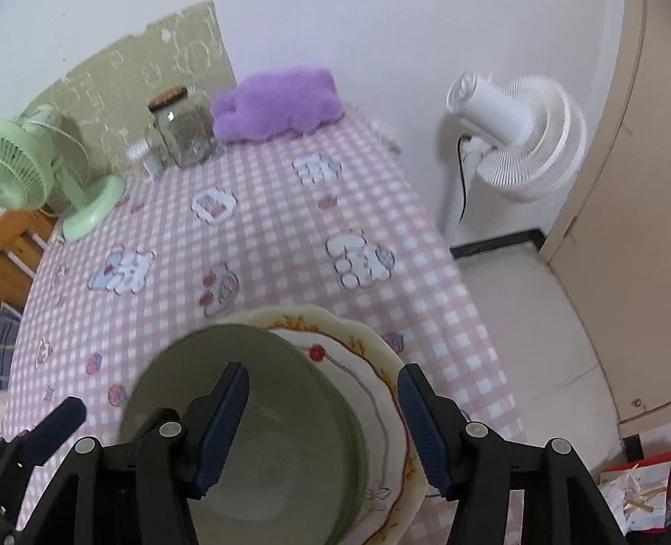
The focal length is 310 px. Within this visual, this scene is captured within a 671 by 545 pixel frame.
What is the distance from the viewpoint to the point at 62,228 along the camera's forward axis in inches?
17.52

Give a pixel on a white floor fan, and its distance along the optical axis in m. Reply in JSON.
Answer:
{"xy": [519, 135], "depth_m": 0.461}

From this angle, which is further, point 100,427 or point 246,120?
point 246,120

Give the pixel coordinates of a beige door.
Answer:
[648, 200]

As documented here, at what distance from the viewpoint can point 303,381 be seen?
0.118 m

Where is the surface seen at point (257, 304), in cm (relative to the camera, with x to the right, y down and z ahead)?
(-8.1, 3.2, 30.8)

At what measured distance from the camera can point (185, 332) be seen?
29.7 cm

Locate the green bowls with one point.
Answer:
[285,453]

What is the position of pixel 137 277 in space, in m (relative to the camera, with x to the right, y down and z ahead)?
(-0.266, 0.004, 0.351)

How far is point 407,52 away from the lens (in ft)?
1.634

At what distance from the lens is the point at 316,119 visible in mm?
476

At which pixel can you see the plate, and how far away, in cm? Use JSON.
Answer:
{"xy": [377, 366], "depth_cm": 19.5}

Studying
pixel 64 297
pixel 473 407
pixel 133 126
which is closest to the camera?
pixel 473 407

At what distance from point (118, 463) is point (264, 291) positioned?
26.3 cm

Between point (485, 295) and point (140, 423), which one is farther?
point (485, 295)

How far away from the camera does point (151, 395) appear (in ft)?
0.420

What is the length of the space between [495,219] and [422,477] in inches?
42.80

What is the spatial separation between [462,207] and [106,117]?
811mm

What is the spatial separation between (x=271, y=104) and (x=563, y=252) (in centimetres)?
119.8

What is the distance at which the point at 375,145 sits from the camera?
45.0 centimetres

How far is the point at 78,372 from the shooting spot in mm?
276
